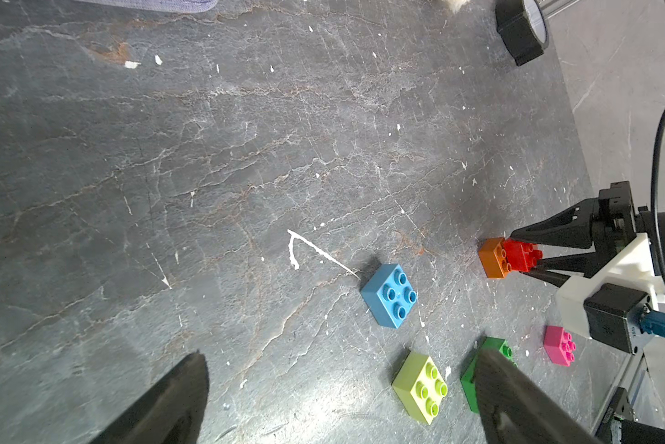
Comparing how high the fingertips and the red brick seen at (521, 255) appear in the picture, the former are lower.
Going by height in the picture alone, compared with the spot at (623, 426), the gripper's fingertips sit higher.
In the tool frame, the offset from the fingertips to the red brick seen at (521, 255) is 19.1 cm to the right, 11.0 cm down and 20.3 cm forward.
